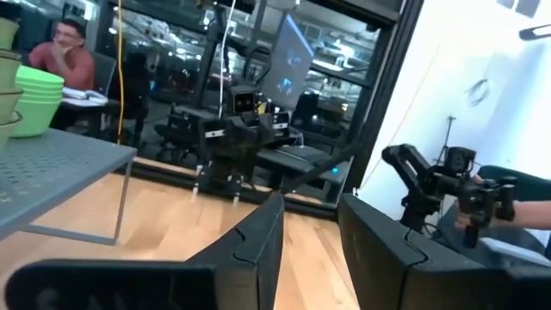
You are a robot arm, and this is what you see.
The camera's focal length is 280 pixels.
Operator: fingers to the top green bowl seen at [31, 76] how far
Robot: That's about 36.4 centimetres.
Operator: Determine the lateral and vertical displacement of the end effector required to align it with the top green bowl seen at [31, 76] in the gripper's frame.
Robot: Shift 28.6 centimetres left and 3.7 centimetres up.
